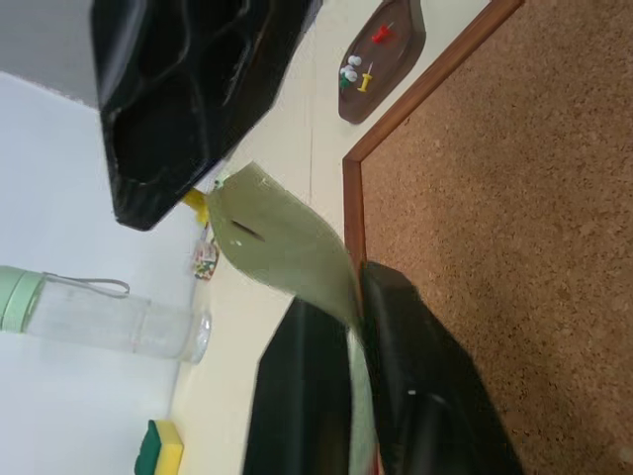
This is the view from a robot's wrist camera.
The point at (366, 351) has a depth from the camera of 69 mm.
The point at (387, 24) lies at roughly 298 mm from the camera.
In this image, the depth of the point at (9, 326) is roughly 443 mm.
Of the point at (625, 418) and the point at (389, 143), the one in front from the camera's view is the point at (625, 418).
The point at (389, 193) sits 220 mm from the camera.
